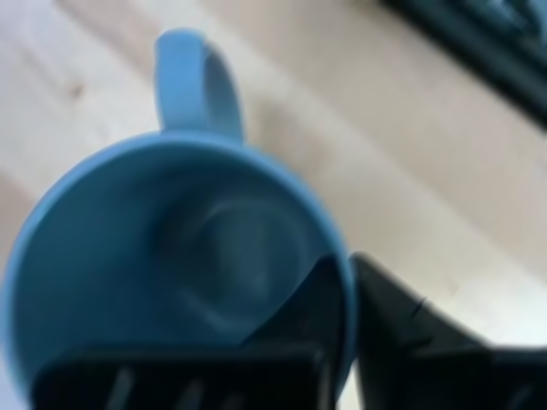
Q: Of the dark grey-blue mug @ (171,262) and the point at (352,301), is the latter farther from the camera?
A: No.
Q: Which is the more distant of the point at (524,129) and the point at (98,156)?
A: The point at (524,129).
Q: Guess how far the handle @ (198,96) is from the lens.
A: 10.3 centimeters.
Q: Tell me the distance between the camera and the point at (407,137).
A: 16.4 centimeters.
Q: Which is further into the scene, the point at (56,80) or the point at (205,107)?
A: The point at (56,80).
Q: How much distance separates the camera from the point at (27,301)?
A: 9.6 centimeters.
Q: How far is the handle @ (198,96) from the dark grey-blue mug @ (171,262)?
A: 6.6 centimeters.
